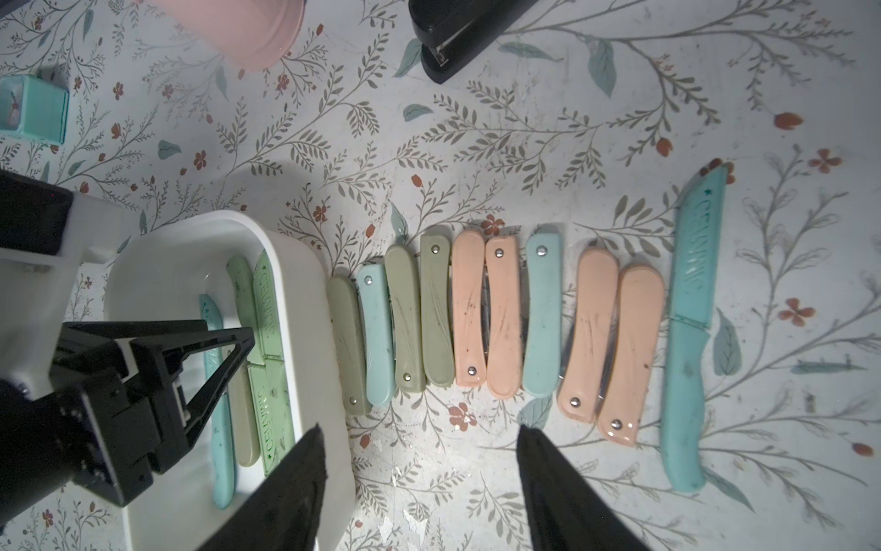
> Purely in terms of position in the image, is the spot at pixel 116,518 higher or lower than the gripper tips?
lower
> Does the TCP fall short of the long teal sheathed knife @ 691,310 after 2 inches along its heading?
yes
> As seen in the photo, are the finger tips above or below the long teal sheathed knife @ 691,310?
below
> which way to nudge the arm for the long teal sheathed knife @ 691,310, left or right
right
